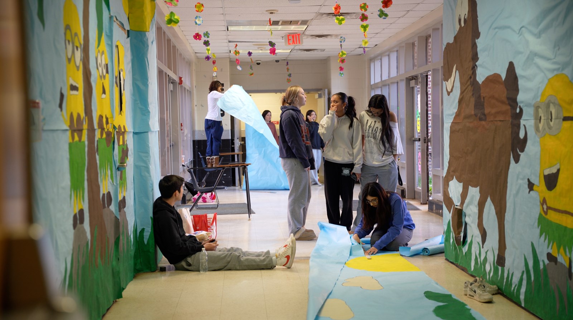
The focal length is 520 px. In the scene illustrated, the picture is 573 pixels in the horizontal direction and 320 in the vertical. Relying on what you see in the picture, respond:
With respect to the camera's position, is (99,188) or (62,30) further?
(99,188)

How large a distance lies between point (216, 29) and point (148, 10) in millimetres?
4093

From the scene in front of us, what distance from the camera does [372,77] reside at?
11.0 m

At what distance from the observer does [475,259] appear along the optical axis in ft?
12.3

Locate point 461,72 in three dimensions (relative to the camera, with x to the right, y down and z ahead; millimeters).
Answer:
(1321, -660, 3926)

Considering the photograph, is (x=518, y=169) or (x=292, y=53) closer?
(x=518, y=169)

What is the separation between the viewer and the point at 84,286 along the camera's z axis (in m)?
2.59

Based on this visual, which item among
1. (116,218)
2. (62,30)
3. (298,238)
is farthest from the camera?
(298,238)

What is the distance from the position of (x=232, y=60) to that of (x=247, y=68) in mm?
474

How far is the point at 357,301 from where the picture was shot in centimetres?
328

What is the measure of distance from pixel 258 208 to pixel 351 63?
5018mm

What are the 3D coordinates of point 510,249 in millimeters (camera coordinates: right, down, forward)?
(1371, 549, 3188)

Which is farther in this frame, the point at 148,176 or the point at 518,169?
the point at 148,176

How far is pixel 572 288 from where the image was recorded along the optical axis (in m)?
2.52

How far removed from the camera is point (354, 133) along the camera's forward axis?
5.27m

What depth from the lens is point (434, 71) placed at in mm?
7297

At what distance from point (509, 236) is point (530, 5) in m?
1.36

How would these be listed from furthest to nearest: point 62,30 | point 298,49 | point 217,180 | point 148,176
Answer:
point 298,49 > point 217,180 > point 148,176 > point 62,30

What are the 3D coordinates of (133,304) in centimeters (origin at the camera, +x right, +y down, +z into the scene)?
(-98, 92, 331)

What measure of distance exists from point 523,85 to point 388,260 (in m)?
1.90

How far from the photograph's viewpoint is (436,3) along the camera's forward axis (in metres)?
6.60

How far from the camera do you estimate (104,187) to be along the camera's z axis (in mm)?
3074

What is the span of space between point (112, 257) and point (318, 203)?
5.04 meters
